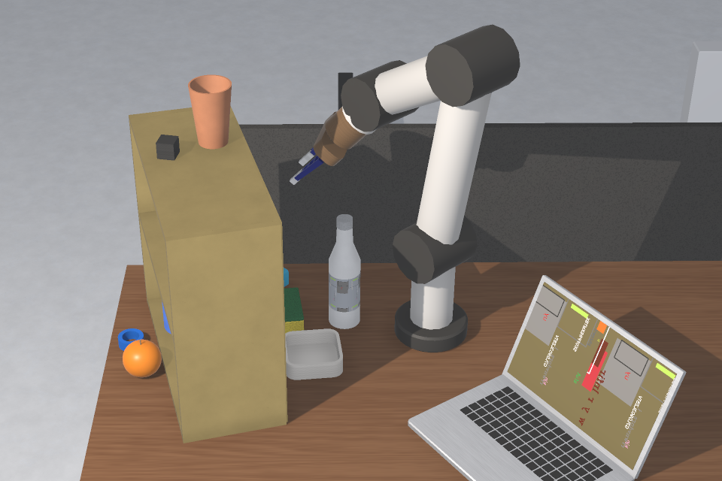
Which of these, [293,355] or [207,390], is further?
[293,355]

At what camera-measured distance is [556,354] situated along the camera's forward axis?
2271mm

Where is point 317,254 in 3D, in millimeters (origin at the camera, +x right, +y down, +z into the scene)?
(-100, 32, 3026)

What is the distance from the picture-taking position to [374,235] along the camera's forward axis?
9.848 feet

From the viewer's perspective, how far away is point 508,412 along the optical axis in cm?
227.5

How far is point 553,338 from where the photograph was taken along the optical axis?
2278 millimetres

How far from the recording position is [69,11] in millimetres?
5401

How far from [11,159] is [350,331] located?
224.7 centimetres

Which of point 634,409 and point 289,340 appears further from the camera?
point 289,340

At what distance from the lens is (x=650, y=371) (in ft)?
6.966

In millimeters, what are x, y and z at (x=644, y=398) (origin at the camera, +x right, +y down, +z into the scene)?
(463, 258, 2130)

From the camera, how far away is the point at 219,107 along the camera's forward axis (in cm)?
218.8

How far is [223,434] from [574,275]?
0.829 m

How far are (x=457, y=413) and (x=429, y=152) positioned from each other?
79.0 centimetres

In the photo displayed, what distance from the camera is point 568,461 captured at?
7.128ft

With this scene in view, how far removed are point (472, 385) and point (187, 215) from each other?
63.6 cm

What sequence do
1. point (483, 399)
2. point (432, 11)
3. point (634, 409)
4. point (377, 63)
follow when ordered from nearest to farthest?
point (634, 409), point (483, 399), point (377, 63), point (432, 11)
